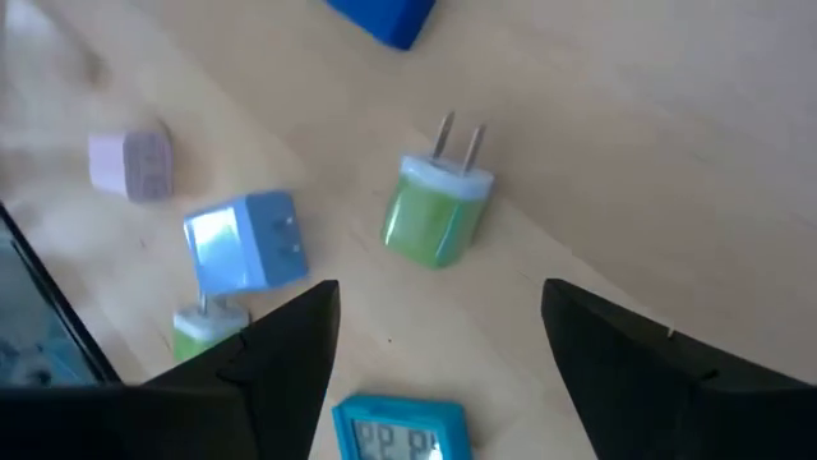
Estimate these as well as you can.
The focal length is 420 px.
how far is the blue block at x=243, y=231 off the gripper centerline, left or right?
left by 9 centimeters
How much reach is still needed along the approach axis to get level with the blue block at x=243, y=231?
8 centimeters
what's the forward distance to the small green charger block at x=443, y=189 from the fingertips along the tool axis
3 centimeters
